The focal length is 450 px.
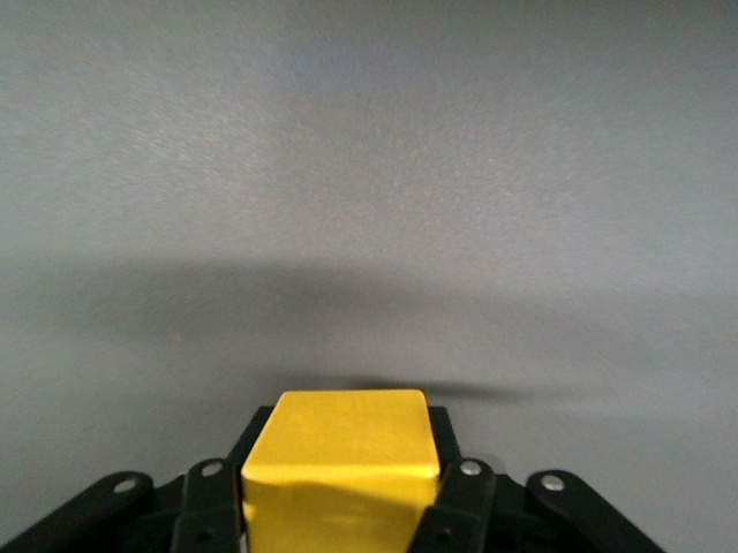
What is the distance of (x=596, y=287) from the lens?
0.179 meters

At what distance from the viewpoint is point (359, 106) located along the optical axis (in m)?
0.171

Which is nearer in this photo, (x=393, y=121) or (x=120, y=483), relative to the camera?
(x=120, y=483)

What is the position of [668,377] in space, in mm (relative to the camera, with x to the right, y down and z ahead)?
(123, 41, 184)

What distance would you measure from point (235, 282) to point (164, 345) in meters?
0.041

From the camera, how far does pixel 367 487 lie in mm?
106

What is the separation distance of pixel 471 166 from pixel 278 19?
92 mm

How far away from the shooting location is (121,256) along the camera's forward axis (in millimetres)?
181

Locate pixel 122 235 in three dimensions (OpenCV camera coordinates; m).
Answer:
(-0.101, -0.017, 0.180)

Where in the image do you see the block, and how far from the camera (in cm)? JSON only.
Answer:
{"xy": [341, 460], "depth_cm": 11.0}

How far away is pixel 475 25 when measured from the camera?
0.546 feet

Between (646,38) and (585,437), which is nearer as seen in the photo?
(646,38)

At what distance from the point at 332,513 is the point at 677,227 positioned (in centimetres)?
16.6

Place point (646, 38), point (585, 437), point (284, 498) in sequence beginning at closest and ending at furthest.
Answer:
point (284, 498) < point (646, 38) < point (585, 437)

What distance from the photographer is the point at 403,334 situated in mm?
183

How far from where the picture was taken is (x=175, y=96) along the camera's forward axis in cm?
17.2

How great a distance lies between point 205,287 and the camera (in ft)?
0.597

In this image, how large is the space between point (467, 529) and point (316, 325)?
0.110 m
